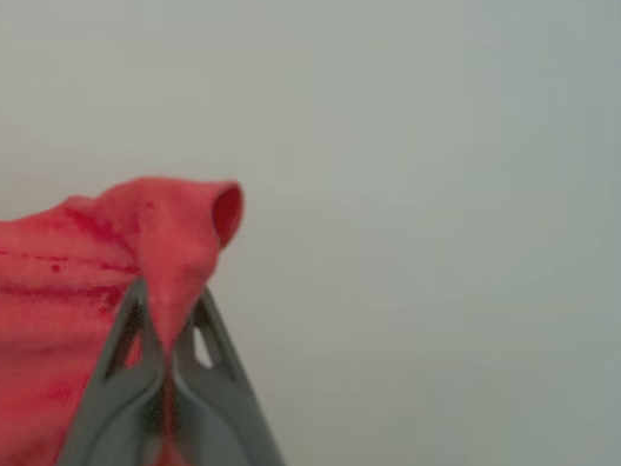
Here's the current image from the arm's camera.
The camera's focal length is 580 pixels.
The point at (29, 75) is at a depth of 0.241m.
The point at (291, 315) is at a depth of 0.303m.
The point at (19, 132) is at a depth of 0.250m.
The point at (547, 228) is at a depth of 0.293m.
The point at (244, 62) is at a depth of 0.249m.
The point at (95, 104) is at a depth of 0.249m.
